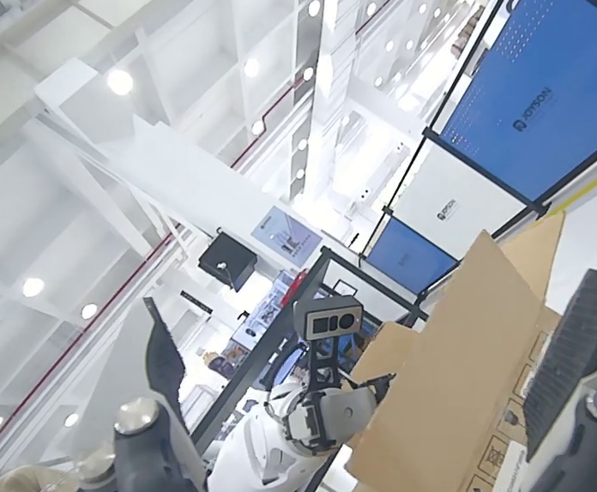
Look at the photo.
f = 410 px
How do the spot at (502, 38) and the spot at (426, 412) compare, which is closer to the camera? The spot at (426, 412).
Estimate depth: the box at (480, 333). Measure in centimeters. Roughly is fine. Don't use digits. Thirty-six centimetres.
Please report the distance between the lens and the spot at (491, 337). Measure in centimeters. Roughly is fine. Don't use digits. Thirty-six centimetres.
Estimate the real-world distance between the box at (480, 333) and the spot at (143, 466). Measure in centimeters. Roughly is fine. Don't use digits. Thirty-five centimetres.
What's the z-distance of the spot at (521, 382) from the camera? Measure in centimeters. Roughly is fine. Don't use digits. Thirty-five centimetres.
